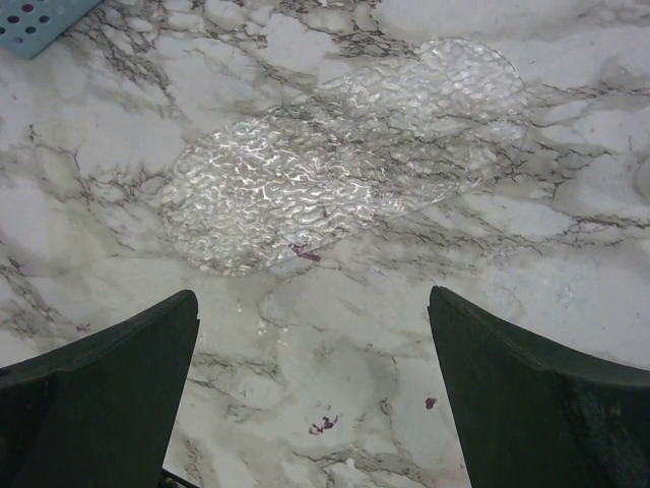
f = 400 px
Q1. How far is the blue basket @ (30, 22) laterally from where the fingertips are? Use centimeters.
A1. 23.5 left

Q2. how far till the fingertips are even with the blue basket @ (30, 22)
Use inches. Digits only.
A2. 10.5

